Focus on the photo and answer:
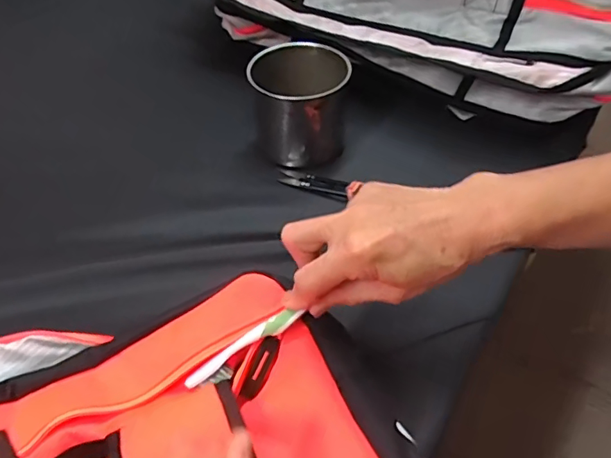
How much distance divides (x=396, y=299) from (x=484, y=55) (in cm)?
32.1

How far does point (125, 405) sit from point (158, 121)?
0.37 m

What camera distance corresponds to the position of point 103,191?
540 mm

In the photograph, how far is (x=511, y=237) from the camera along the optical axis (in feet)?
0.97

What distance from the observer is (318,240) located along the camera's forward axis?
1.029ft

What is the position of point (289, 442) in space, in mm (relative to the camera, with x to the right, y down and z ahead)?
(-11, 139, 316)

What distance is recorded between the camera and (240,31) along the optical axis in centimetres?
66.8

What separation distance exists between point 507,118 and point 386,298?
329 mm

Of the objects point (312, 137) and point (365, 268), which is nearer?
point (365, 268)

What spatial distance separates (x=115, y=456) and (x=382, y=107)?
478 mm

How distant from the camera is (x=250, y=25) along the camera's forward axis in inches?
25.60

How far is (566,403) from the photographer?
3.574 feet

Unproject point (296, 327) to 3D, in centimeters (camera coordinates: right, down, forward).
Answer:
(-0.6, 7.1, 35.3)

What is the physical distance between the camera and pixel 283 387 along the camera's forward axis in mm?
335

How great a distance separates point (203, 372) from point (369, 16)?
1.464 feet

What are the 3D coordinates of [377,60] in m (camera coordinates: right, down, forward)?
(0.085, -0.198, 0.573)

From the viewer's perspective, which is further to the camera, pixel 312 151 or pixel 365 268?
pixel 312 151

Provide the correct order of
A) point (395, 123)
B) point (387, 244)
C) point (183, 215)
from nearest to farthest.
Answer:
point (387, 244)
point (183, 215)
point (395, 123)

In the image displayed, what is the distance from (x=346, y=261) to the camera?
287mm

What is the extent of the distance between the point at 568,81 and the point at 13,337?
0.54m

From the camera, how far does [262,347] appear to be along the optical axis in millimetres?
349

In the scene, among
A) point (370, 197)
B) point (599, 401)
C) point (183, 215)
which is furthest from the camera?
point (599, 401)

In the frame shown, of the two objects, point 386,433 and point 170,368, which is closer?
point 386,433
